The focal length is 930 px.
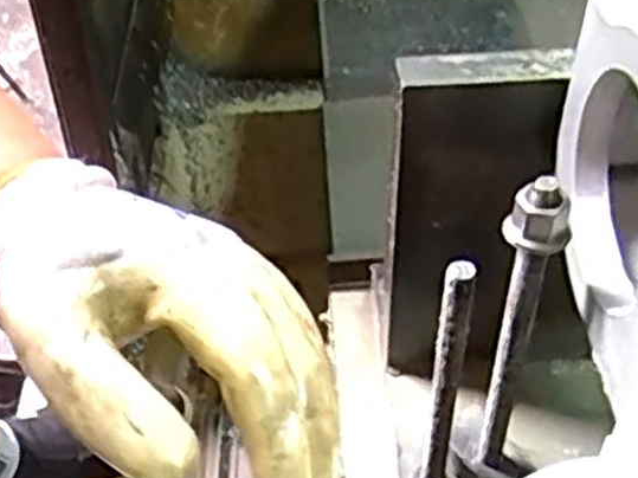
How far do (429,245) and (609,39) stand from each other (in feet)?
0.690

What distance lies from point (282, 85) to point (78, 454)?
44.02 inches

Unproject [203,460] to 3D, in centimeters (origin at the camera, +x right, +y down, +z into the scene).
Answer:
(-13.2, 25.2, 104.6)

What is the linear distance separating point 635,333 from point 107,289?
9.99 inches

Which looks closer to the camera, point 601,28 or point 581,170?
point 601,28

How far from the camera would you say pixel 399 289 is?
662 mm

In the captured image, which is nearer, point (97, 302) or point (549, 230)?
point (97, 302)

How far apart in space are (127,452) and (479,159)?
34.0cm

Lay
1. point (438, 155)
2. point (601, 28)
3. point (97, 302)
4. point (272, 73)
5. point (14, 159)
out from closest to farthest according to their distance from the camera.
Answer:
1. point (97, 302)
2. point (14, 159)
3. point (601, 28)
4. point (438, 155)
5. point (272, 73)

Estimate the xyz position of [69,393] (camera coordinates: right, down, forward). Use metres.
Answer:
(-0.083, 0.052, 0.304)

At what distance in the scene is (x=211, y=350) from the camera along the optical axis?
31.3cm

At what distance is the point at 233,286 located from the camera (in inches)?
12.76

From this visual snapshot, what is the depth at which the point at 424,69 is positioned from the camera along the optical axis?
0.548 m

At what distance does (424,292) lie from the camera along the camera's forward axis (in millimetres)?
657

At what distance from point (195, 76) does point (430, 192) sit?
1194 millimetres

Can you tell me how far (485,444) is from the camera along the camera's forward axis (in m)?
0.606

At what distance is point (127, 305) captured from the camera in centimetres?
32.0

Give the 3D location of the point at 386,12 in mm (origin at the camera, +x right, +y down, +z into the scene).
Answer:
(92, -314, 1310)

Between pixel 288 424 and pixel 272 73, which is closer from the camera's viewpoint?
pixel 288 424

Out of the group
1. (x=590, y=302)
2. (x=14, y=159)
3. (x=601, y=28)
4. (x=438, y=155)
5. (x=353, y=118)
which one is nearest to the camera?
(x=14, y=159)

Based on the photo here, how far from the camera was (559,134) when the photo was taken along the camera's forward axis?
21.32 inches

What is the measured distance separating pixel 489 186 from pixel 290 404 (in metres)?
0.304

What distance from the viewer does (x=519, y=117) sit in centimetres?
56.0
